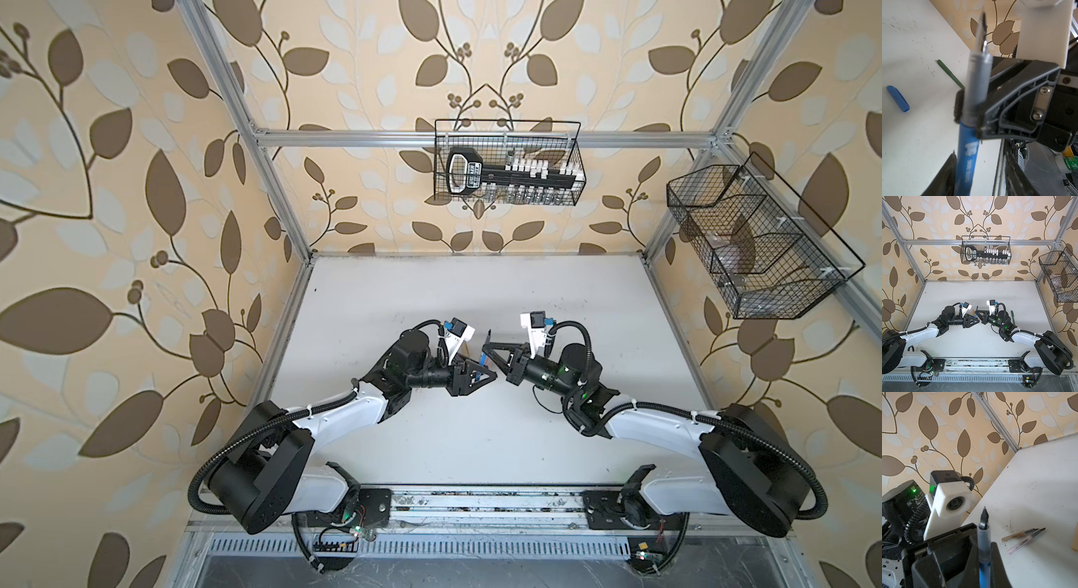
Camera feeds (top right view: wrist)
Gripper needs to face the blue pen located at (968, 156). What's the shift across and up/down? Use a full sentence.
Lining up the fingers on the blue pen located at (968, 156) means moving them 6mm to the left and 36mm up.
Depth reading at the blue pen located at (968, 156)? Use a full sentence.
The range from the camera to the blue pen located at (968, 156) is 58mm.
